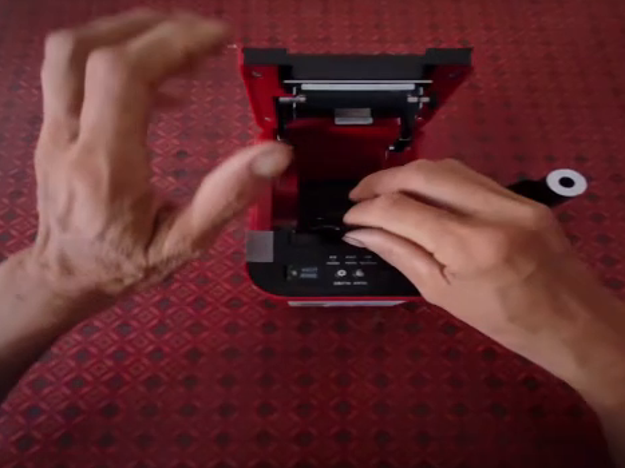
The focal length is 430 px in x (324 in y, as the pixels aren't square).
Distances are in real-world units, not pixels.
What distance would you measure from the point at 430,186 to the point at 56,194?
0.15 meters

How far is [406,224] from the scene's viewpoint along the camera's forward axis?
7.14 inches

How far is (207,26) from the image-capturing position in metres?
0.14

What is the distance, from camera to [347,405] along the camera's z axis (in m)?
0.31

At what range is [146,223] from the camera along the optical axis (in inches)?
6.45

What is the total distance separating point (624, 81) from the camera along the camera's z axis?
419mm

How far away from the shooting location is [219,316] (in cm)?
32.8

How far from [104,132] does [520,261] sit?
0.16 meters

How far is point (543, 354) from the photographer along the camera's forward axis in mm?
187

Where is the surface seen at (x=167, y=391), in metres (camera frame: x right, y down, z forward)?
(-0.105, 0.150, 0.307)

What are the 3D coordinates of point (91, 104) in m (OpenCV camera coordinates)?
(-0.070, -0.054, 0.136)

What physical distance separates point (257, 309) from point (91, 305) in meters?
0.16

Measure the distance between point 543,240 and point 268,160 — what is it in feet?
0.38

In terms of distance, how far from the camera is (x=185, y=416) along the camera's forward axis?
30.1 centimetres

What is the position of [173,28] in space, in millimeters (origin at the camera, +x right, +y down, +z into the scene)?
(-45, -89, 141)

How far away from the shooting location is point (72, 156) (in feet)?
0.47

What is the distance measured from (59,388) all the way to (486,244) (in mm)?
321
